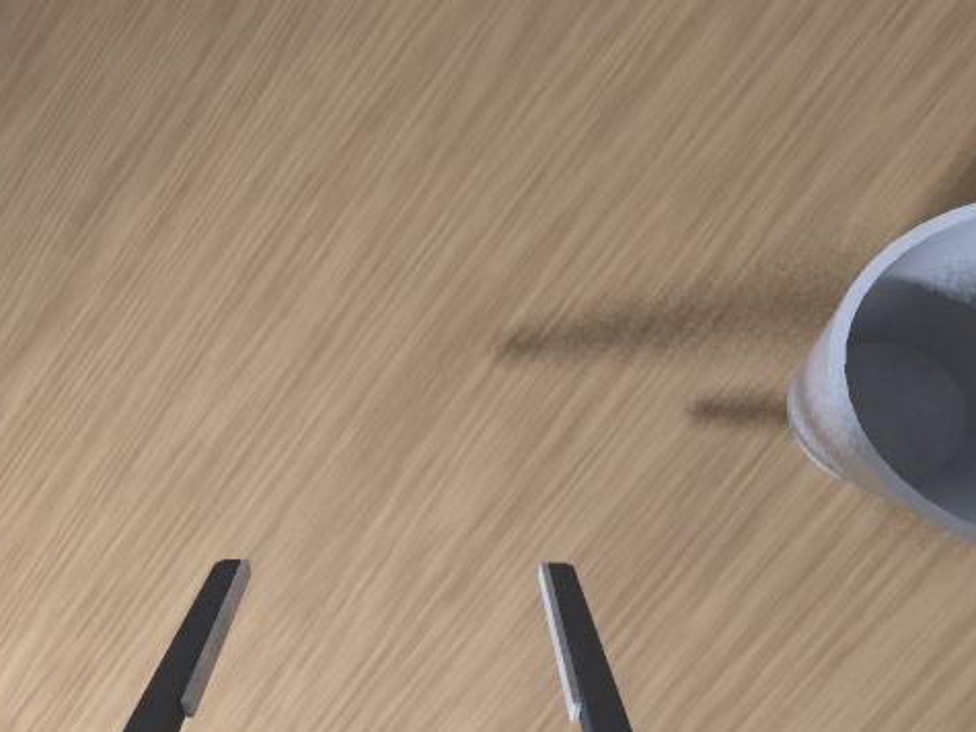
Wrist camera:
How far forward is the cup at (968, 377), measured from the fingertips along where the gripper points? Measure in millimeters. around 39 millimeters
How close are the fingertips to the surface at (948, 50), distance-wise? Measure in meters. around 0.260 meters
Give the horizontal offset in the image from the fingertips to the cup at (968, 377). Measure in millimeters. right 176 millimeters
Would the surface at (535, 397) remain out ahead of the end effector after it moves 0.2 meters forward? no
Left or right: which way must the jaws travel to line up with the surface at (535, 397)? right
